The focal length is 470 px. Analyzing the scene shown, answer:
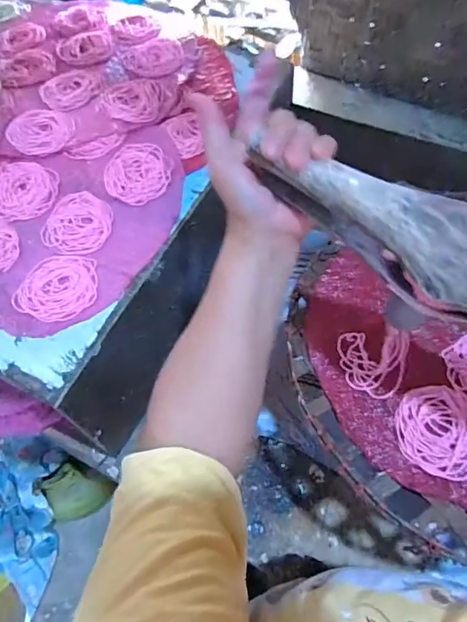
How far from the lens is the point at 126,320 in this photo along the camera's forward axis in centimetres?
52.3

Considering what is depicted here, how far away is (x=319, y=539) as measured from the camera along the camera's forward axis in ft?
1.878

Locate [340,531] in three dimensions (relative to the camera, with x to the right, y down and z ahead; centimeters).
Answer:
(12.7, 26.4, 57.6)

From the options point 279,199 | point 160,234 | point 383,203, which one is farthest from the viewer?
point 160,234

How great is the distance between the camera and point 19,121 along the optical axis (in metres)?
0.566

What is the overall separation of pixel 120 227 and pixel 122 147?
115 mm

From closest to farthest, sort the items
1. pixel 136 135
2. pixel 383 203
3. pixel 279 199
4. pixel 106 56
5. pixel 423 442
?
pixel 383 203 < pixel 279 199 < pixel 423 442 < pixel 136 135 < pixel 106 56

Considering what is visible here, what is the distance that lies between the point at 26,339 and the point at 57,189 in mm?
190

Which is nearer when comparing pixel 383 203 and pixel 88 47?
pixel 383 203

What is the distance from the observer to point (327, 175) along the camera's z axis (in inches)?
12.02

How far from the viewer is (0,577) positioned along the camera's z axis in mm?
1175

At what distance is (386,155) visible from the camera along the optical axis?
0.678 m

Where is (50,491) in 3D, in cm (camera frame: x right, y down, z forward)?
(-43.4, 42.7, 111.0)

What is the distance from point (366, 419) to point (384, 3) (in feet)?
2.024

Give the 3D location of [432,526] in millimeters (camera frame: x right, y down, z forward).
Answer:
(160, 174, 390)

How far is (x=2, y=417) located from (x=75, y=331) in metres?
0.291

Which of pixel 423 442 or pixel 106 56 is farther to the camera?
pixel 106 56

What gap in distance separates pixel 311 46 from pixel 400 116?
0.649 feet

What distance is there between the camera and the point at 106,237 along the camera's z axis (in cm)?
49.7

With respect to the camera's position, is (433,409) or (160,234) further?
(160,234)

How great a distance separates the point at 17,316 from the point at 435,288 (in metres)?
0.369

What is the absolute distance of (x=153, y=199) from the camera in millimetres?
521

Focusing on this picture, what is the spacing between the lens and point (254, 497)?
0.595 metres
